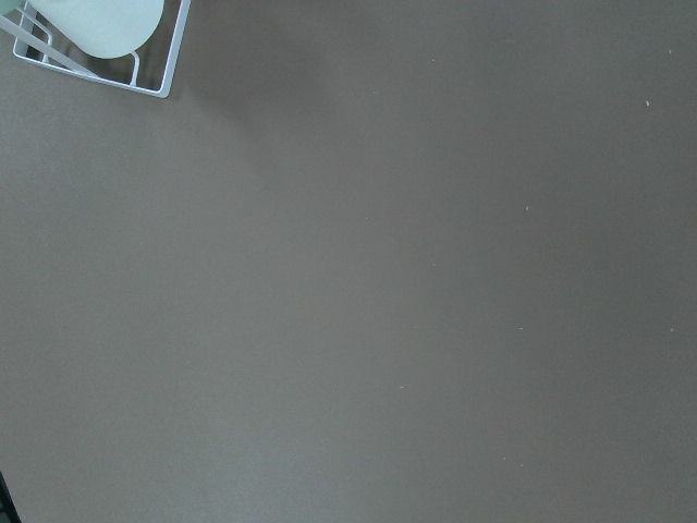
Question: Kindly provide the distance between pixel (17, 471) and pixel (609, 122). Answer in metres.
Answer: About 0.592 m.

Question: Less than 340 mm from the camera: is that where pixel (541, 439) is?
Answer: No.

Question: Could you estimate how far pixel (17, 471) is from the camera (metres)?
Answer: About 0.447 m.

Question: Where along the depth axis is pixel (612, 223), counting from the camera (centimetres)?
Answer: About 42.1 cm.

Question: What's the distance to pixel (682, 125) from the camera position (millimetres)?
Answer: About 416 mm.

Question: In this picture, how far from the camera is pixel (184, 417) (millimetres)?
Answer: About 440 mm.

